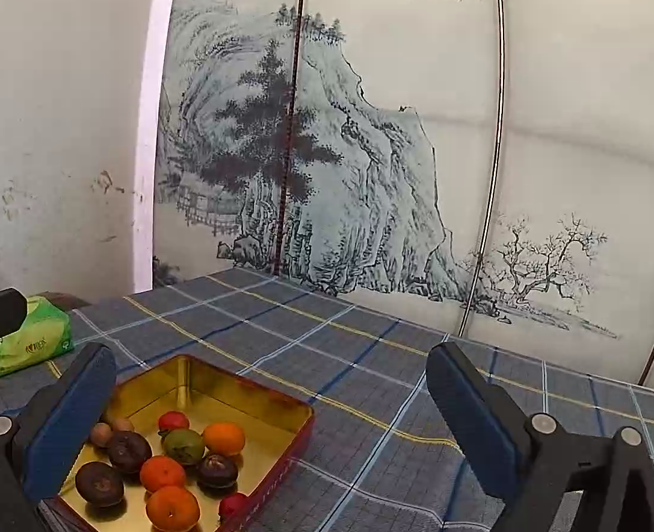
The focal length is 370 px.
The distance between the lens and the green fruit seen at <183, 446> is 29 centimeters.
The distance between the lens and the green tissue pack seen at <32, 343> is 35 centimeters.
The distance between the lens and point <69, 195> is 91 centimeters.
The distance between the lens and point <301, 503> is 29 centimeters.
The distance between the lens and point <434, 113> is 74 centimeters.
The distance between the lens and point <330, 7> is 75 centimeters.
